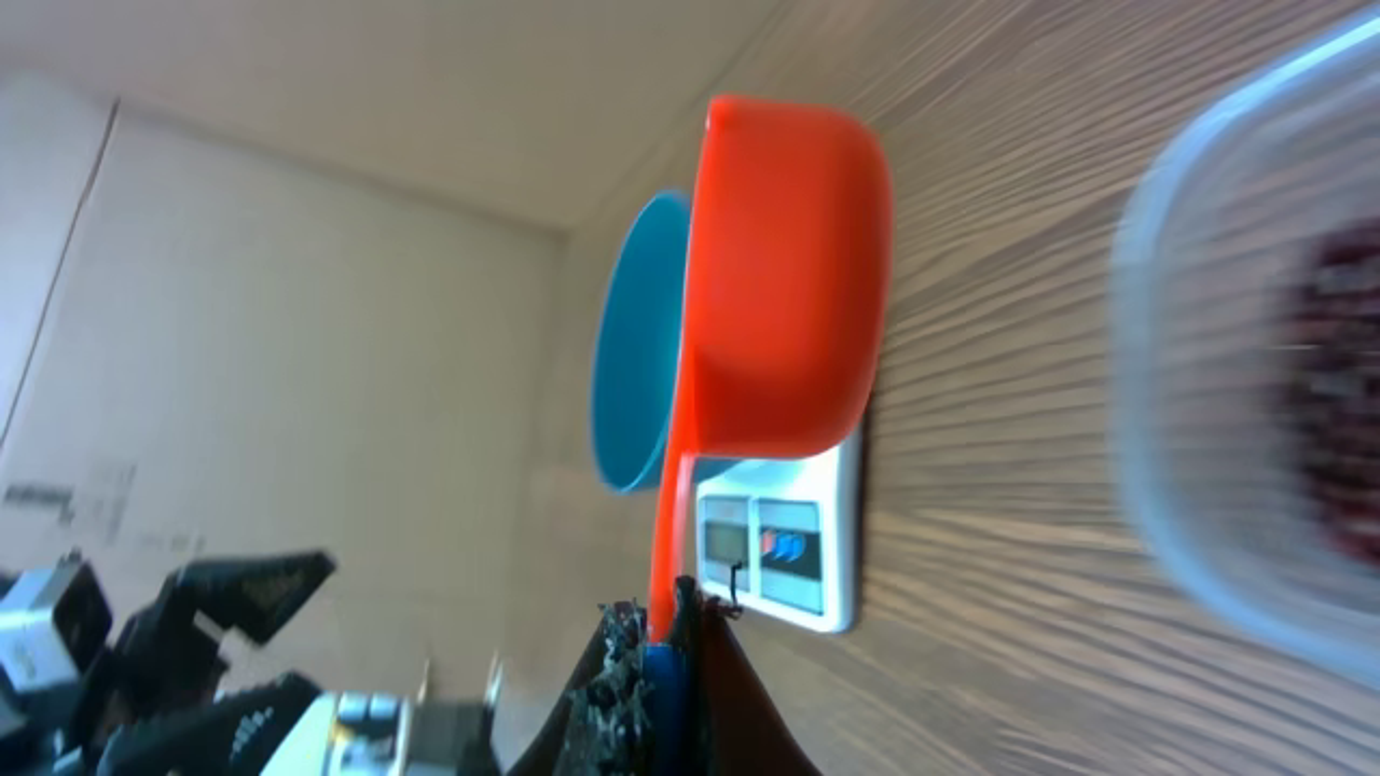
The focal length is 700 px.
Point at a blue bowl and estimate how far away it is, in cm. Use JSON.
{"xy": [639, 326], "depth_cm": 46.5}
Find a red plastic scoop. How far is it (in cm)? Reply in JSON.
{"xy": [788, 270], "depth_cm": 10.0}
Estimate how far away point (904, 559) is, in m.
0.315
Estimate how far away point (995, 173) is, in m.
0.303
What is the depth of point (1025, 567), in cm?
25.6
